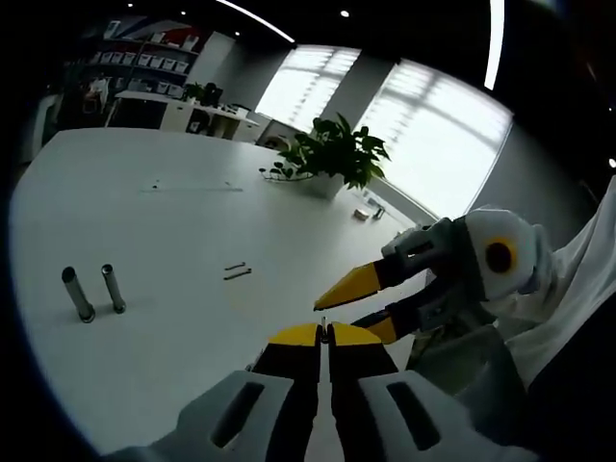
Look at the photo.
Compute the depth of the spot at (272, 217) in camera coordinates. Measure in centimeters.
50 cm
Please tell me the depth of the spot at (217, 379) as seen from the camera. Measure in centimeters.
15 cm
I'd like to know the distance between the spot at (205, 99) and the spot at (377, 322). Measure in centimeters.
380 cm
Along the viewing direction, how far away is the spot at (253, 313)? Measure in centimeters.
25 cm
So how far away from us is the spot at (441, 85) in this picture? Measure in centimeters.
175 cm
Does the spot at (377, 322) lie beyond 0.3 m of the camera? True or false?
False
